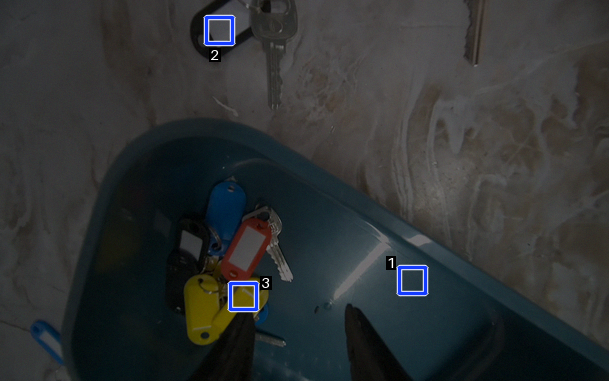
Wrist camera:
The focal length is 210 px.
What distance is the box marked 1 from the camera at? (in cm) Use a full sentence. The box marked 1 is at a depth of 14.2 cm.
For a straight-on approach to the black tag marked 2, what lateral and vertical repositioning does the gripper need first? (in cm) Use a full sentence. The horizontal and vertical correction to target the black tag marked 2 is 4.6 cm to the left and 11.2 cm up.
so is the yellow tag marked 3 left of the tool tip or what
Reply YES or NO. YES.
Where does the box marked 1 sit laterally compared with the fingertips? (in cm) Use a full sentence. Lining my fingers up with the box marked 1 takes a sideways move of 7.4 cm to the right.
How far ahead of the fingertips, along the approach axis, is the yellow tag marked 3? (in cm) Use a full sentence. The fingertips would come level with the yellow tag marked 3 after a forward move of 4.1 cm.
